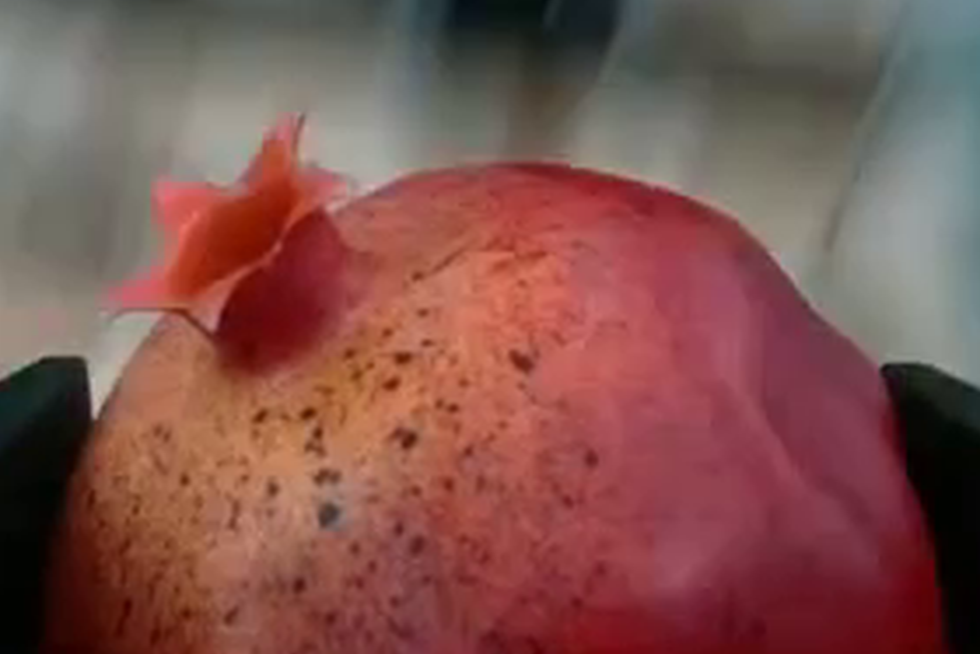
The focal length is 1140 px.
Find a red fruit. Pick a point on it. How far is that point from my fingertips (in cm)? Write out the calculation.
Where the fingertips would meet: at (492, 415), depth ≈ 10.9 cm
Red fruit: at (495, 571), depth ≈ 6.8 cm
Ahead = object depth - fingertip depth = 6.8 - 10.9 = -4.1 cm
Right of the fingertips ≈ -0.4 cm
Down from the fingertips ≈ 0.2 cm
Straight-line distance = √(ahead² + right² + down²) = √((-4.1)² + (-0.4)² + 0.2²) = 4.1 cm
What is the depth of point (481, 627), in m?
0.067
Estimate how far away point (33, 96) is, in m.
0.584
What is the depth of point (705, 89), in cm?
60.3
